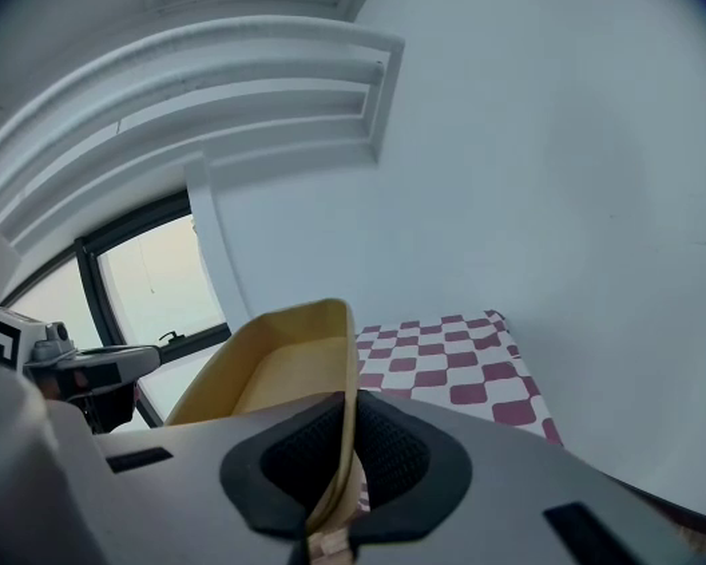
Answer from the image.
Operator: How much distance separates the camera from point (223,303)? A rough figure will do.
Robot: Depth: 839 mm.
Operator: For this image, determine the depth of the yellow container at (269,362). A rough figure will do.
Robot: It's about 174 mm away.
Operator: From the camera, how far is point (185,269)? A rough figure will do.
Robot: Approximately 1044 mm.
